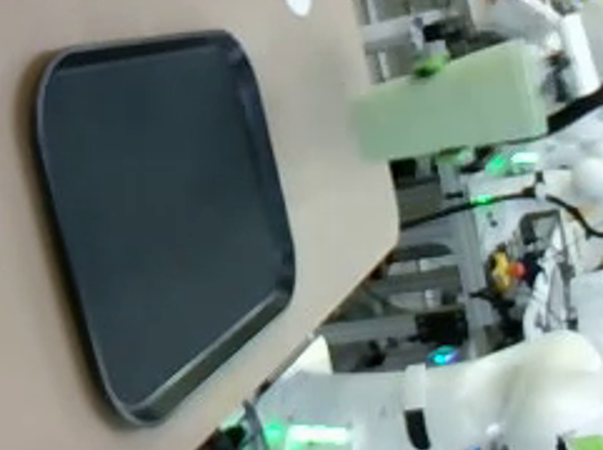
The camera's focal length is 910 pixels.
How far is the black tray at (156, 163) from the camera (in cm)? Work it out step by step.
Real size ~ 25.9 cm
Edges: (128, 42), (205, 376)
Apparent size = sqrt((205 - 128)**2 + (376 - 42)**2) = 343 px
Distance = focal length * real size / apparent size = 910 * 25.9 / 343 = 68.7 cm
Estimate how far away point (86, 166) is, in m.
0.603
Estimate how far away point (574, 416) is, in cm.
94.5
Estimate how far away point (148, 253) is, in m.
0.654
